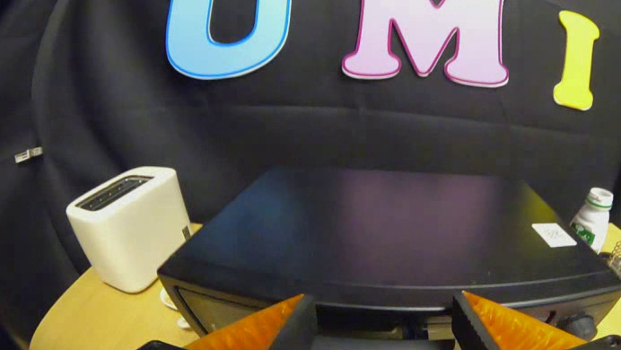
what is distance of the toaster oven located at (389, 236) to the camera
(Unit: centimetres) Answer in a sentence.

It's about 19.7 cm away.

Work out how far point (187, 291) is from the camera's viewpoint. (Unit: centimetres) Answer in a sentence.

It's 16.8 cm away.

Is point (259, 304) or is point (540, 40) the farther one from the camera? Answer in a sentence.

I think point (540, 40).

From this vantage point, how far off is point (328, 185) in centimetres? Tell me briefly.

Estimated at 29.3 cm.

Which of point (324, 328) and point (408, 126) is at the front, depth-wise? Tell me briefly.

Closer: point (324, 328)

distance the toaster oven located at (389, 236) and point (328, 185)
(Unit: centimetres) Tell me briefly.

Roughly 11.0 cm in a straight line.

